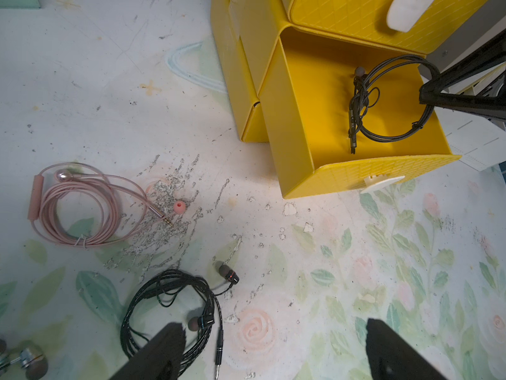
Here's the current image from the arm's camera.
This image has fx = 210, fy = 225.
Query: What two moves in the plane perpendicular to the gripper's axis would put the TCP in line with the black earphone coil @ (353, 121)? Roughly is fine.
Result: 9 cm to the right / 6 cm up
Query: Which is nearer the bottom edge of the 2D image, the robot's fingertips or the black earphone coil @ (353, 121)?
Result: The robot's fingertips
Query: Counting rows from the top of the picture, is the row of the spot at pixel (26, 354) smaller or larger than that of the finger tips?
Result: Larger
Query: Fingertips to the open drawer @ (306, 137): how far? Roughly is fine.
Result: Around 11 cm
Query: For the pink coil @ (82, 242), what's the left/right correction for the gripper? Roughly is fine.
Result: 18 cm to the left
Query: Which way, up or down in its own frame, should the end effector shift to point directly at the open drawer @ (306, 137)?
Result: Up
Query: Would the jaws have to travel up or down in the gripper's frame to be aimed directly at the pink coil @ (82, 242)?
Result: Down
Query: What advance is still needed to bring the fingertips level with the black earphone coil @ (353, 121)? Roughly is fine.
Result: Around 18 cm
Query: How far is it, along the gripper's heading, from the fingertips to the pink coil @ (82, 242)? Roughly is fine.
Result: Around 10 cm
